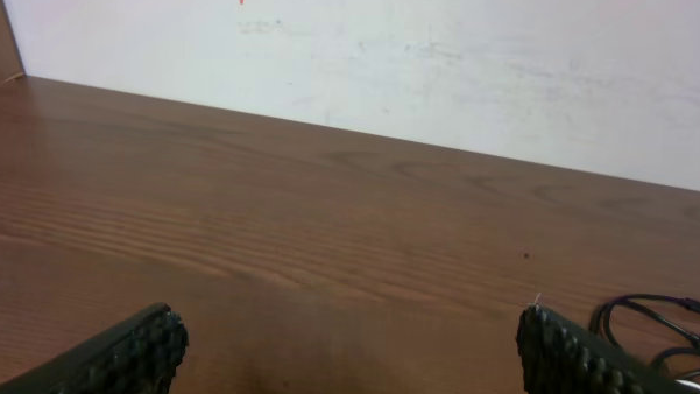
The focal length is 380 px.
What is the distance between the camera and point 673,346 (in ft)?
1.075

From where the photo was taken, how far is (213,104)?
614mm

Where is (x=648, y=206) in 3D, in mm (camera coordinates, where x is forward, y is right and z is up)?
(550, 439, -15)

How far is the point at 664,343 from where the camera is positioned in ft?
1.083

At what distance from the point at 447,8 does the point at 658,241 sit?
16.14 inches

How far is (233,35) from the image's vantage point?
0.559 metres

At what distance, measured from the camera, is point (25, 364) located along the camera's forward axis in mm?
239

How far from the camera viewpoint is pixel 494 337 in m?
0.310

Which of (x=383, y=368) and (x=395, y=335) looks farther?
(x=395, y=335)

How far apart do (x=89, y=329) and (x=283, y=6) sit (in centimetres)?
46.1

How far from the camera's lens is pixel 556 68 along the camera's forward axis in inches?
21.59

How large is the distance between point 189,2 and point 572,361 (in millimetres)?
625

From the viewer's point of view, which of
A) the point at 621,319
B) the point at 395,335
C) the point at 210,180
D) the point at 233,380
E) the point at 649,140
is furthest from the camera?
the point at 649,140

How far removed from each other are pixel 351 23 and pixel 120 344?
1.785ft

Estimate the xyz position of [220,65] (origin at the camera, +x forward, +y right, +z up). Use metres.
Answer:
(0.582, -0.200, 0.202)

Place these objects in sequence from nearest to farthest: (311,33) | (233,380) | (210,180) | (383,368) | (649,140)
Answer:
(233,380) → (383,368) → (210,180) → (311,33) → (649,140)

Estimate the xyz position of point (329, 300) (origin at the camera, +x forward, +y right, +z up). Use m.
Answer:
(0.318, -0.018, -0.086)

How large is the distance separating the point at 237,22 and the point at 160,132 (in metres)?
0.194

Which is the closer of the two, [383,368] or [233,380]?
[233,380]

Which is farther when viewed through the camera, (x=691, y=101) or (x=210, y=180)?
(x=691, y=101)

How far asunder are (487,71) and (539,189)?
0.189m

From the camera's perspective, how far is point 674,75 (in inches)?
21.33

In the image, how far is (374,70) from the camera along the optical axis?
0.569 meters
